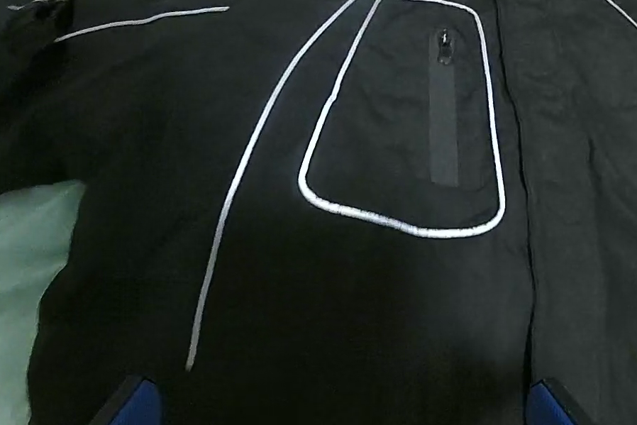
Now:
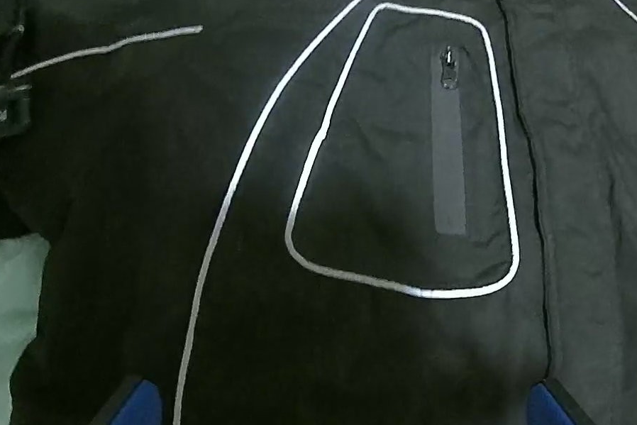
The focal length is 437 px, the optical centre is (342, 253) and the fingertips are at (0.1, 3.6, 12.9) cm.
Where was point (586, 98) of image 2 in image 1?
[569, 75]
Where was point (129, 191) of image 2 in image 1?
[160, 140]
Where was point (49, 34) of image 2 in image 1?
[87, 5]
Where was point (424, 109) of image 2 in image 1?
[422, 80]
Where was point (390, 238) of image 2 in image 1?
[391, 186]
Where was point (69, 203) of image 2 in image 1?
[104, 151]
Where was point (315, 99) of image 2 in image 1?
[327, 68]
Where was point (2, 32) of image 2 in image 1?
out of view
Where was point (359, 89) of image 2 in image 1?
[366, 62]
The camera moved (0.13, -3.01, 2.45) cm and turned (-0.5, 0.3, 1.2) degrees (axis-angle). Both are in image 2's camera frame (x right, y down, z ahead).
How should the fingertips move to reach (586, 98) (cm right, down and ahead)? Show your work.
In image 1: (569, 75)
Lens distortion: too large to triangulate
Estimated depth ≈ 21.5 cm
Right of the camera ≈ 14.3 cm
Down from the camera ≈ -9.1 cm
Offset = (right, down, depth) - fingertips = (14.3, -9.1, 21.5) - (0.1, 3.6, 12.9) = (14.2, -12.7, 8.6) cm
Would closing now pinch that exact spot? no
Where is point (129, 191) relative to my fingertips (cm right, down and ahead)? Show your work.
In image 1: (160, 140)
Lens distortion: too large to triangulate
Estimated depth ≈ 18.4 cm
Right of the camera ≈ -9.9 cm
Down from the camera ≈ -2.9 cm
Offset = (right, down, depth) - fingertips = (-9.9, -2.9, 18.4) - (0.1, 3.6, 12.9) = (-10.0, -6.5, 5.5) cm
Would closing now pinch that exact spot? no
